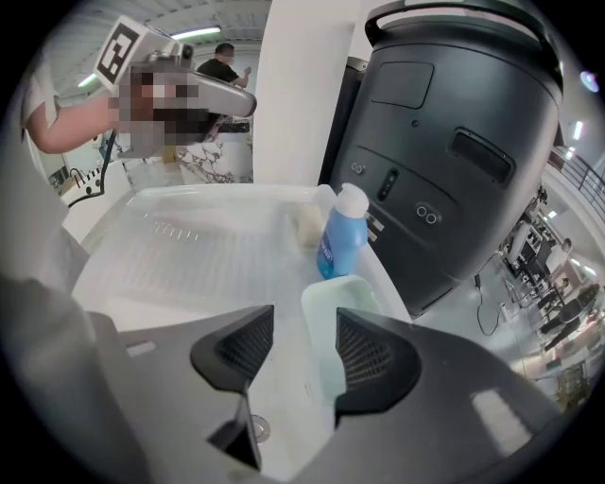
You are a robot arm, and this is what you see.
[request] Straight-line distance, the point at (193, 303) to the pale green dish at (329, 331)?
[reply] 7.0 in.
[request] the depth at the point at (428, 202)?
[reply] 9.5 in.
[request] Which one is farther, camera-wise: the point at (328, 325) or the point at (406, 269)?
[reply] The point at (406, 269).
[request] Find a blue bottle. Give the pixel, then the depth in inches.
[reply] (341, 236), 5.1 in
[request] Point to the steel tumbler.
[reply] There isn't a steel tumbler in this view.
